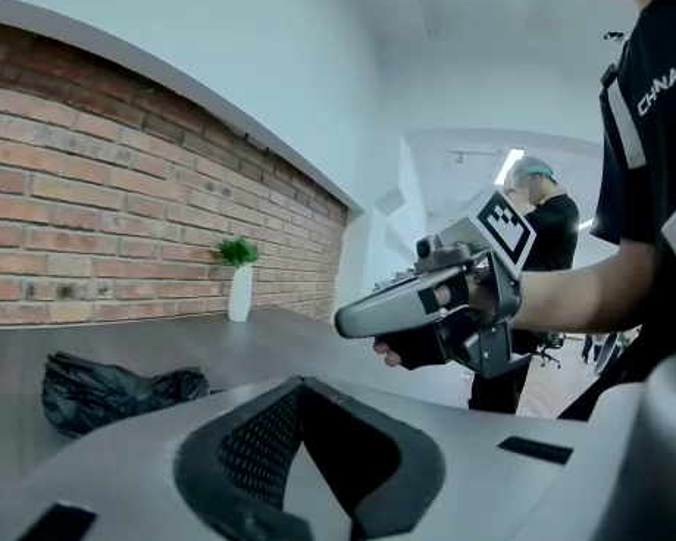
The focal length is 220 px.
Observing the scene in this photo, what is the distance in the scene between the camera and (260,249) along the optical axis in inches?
36.29

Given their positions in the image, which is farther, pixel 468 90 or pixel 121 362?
pixel 468 90

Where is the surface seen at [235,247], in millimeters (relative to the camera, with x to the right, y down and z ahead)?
(-333, -76, 674)

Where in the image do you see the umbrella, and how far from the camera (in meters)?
[110,390], 0.160 meters

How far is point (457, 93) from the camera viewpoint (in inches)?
57.78

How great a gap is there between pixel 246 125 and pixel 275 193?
347mm

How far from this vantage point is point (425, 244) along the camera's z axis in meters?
0.226

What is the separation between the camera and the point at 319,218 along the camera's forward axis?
1332 millimetres

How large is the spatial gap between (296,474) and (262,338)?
452 millimetres

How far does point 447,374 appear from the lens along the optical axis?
62.0 centimetres

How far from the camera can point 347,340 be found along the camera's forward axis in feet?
2.569

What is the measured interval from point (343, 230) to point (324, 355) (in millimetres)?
1196

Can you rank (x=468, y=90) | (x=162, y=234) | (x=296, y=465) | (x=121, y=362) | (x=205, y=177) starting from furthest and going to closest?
(x=468, y=90), (x=205, y=177), (x=162, y=234), (x=121, y=362), (x=296, y=465)

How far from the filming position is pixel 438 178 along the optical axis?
3541mm

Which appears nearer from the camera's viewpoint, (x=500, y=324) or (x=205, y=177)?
(x=500, y=324)

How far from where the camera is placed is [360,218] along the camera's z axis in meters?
1.657

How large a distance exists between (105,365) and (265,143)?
85.4 cm

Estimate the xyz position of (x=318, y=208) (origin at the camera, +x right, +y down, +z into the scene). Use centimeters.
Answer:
(-11.4, -37.7, 130.4)
